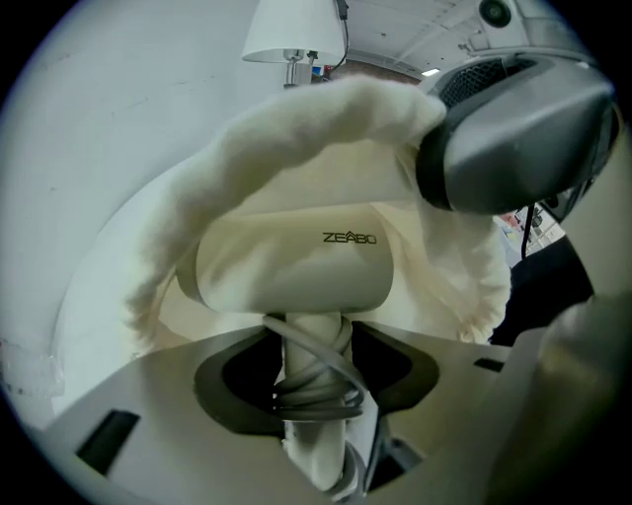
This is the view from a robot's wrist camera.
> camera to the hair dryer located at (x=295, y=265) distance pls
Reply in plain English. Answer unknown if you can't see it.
Relative to the camera, the hair dryer located at (x=295, y=265) sits at a depth of 6.9 cm.
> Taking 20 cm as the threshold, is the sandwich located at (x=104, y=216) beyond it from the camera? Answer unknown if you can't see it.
unknown
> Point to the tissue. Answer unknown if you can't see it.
unknown
